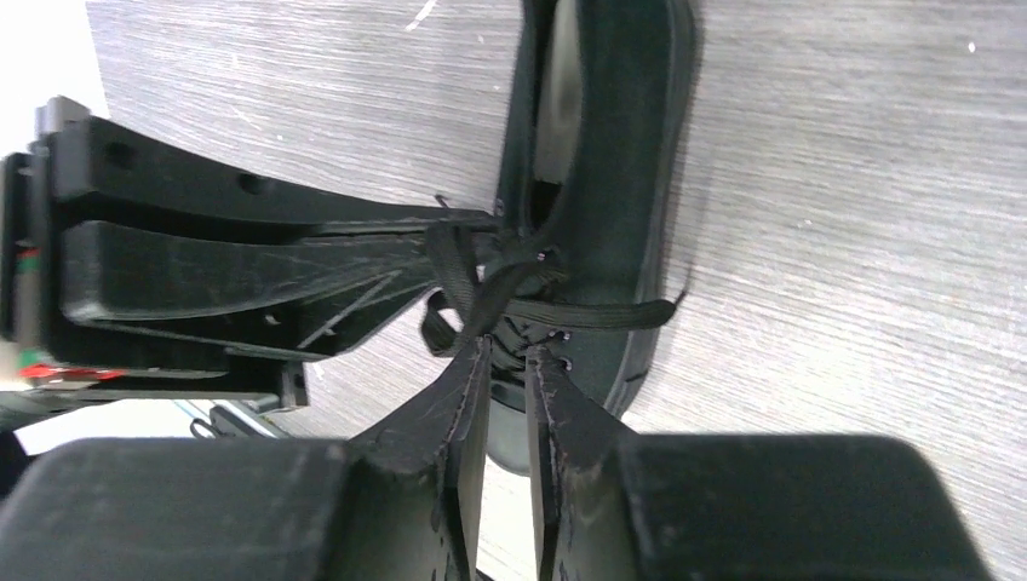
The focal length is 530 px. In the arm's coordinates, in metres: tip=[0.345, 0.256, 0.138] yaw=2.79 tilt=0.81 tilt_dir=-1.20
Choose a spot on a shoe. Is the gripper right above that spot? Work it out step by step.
Shoe: pixel (568, 295)
Going straight down, the gripper lands at: (633, 279)
Error right in the image ≈ -0.022 m
Error up in the image ≈ -0.007 m
Image right, in the arm's axes = (cos(yaw), sin(yaw)) = (cos(2.79), sin(2.79)) = (-0.939, 0.344)
Image up, in the arm's axes = (-sin(yaw), cos(yaw)) = (-0.344, -0.939)
Move = error right · image right + error up · image up = -0.022 · (-0.939, 0.344) + (-0.007) · (-0.344, -0.939) = (0.023, -0.001) m
Goal = tip + move = (0.345, 0.256) + (0.023, -0.001) = (0.368, 0.255) m
Length of the move = √(0.023² + (-0.001)²) = 0.023 m
Lined up (within 0.02 m)? 0.023 ≥ 0.02, so no
